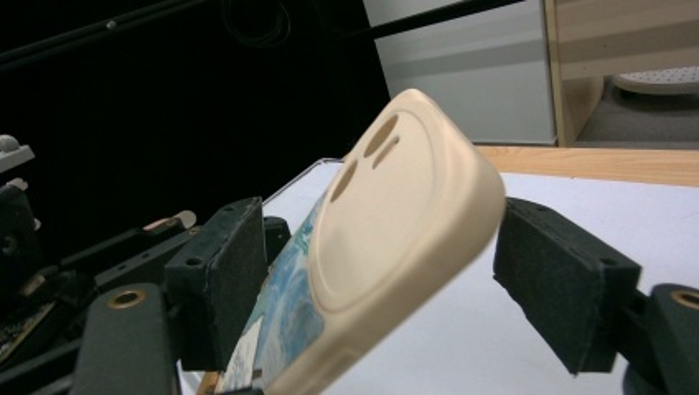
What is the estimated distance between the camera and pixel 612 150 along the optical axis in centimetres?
42.2

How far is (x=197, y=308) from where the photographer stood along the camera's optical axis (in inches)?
2.75

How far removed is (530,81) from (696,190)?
118.2 centimetres

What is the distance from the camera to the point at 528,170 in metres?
0.449

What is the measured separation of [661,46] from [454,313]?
4.235ft

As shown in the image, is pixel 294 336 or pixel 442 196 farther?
pixel 294 336

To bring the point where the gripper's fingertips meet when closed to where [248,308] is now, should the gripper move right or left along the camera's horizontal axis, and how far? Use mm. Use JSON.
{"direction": "left", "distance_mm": 35}

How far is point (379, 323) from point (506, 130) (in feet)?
5.264

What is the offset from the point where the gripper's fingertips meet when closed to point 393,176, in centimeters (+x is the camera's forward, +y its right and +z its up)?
(-1.2, 0.4, 1.2)

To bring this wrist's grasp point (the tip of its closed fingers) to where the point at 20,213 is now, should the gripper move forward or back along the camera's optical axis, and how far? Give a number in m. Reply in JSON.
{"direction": "forward", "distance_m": 0.025}

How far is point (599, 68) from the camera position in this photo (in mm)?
1212

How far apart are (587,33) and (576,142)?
491 mm

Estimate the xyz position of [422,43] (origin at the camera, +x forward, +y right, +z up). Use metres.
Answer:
(1.532, 0.318, 0.659)

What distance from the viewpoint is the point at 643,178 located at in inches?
14.45

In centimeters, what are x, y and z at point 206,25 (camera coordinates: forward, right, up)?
(104.0, -41.4, 50.2)

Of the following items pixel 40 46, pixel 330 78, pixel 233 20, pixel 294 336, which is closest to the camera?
pixel 294 336

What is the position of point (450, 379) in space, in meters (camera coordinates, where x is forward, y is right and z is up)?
(0.247, 0.071, -0.127)

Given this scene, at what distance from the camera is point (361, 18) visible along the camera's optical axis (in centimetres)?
141.2

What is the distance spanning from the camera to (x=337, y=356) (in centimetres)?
8.7

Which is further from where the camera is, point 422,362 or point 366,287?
point 422,362

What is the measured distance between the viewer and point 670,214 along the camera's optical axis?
0.960 feet

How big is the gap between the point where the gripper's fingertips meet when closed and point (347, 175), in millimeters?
25

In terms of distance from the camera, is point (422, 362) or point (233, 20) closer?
point (422, 362)

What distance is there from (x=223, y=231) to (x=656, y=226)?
34.7cm

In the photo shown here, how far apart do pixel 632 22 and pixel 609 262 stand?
4.640ft

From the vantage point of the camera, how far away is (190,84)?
1.031 meters

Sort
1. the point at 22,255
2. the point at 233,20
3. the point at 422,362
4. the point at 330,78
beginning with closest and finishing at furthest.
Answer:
the point at 22,255
the point at 422,362
the point at 233,20
the point at 330,78
